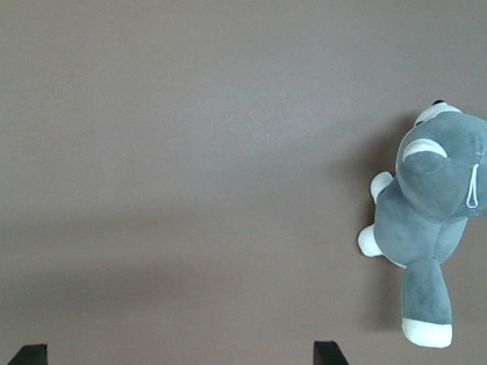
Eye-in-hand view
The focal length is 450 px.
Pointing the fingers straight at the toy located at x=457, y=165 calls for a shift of 26.0 cm right and 4.6 cm up.
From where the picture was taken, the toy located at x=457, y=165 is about 44.7 cm away.
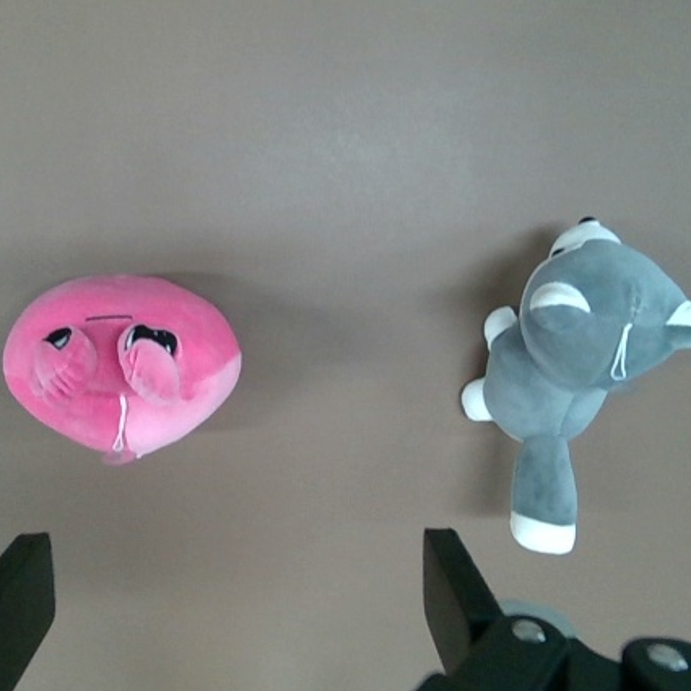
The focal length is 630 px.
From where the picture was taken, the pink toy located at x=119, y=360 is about 44.9 cm away.
